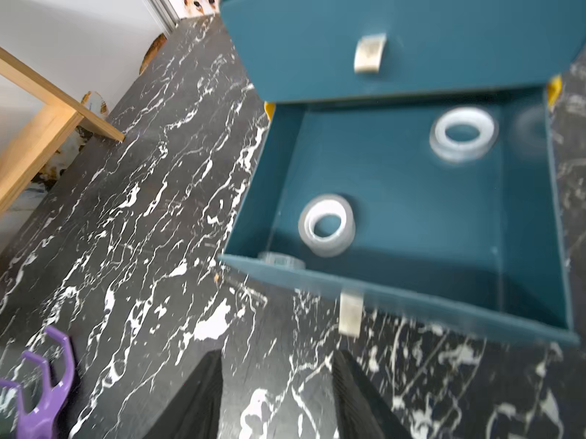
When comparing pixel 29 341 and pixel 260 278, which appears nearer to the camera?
pixel 260 278

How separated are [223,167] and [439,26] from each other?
0.809 ft

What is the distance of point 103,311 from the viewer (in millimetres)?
272

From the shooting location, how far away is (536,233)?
0.145 m

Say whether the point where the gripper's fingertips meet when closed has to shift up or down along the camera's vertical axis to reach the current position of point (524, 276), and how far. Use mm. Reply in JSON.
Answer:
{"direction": "up", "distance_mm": 21}

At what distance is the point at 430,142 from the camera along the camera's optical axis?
0.228 meters

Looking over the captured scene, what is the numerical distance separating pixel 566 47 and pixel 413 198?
0.112 metres

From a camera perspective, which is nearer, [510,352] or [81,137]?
[510,352]

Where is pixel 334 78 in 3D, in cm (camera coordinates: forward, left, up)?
(17.2, -2.8, 9.0)

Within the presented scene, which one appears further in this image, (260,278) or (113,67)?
(113,67)

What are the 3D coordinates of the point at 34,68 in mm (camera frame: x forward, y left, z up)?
(432, 486, 265)

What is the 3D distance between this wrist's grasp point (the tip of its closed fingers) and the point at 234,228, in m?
0.112

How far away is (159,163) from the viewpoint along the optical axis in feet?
1.183

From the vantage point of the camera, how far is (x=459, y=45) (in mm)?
136

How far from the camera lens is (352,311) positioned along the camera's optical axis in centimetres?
15.8

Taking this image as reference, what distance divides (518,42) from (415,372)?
182 mm

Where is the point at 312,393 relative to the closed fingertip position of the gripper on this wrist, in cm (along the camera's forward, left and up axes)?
(8.4, -1.9, -6.6)

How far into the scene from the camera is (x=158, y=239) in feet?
0.964

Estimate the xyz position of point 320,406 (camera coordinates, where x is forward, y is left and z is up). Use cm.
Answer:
(17.4, -1.9, -12.3)

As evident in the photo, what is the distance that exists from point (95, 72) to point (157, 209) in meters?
0.431

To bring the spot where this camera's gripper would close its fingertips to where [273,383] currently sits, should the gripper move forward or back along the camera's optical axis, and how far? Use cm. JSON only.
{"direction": "forward", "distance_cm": 9.4}

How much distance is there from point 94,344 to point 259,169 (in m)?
0.257

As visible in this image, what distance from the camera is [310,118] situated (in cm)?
28.3

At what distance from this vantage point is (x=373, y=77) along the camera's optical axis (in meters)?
0.164

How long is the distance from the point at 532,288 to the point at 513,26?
12.4 centimetres

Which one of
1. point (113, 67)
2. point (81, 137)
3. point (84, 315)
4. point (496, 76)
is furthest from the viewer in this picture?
point (113, 67)

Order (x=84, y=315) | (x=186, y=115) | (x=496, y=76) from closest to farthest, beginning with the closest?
(x=496, y=76)
(x=84, y=315)
(x=186, y=115)
